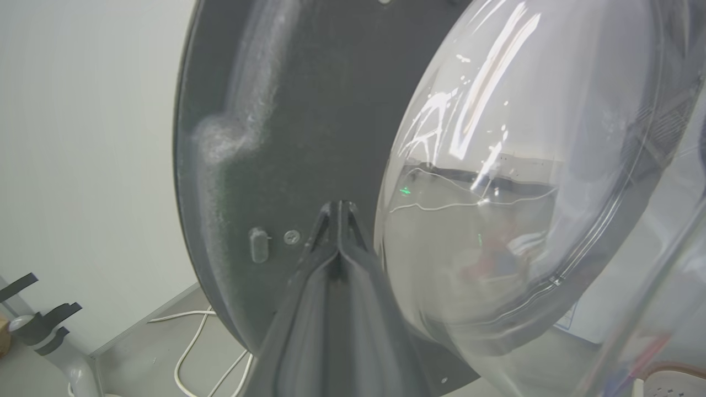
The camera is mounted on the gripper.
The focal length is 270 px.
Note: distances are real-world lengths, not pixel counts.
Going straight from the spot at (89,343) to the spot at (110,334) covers 41 mm.
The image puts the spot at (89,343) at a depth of 459 mm.
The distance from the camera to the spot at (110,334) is 466 mm.
